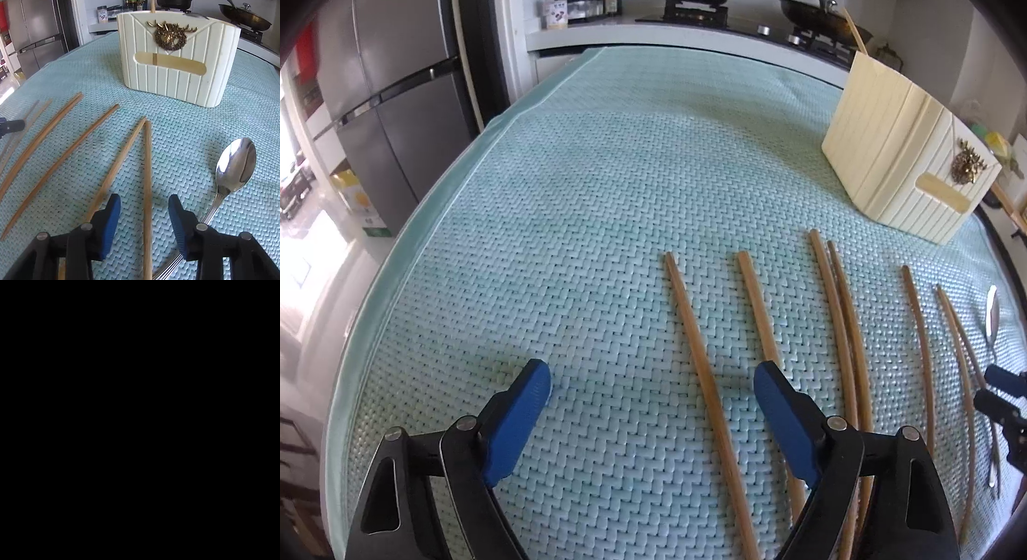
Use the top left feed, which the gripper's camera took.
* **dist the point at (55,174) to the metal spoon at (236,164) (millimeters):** 187
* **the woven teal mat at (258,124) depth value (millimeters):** 184
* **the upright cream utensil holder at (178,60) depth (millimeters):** 168
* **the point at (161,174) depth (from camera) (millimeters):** 143
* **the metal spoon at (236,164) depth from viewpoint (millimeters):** 125
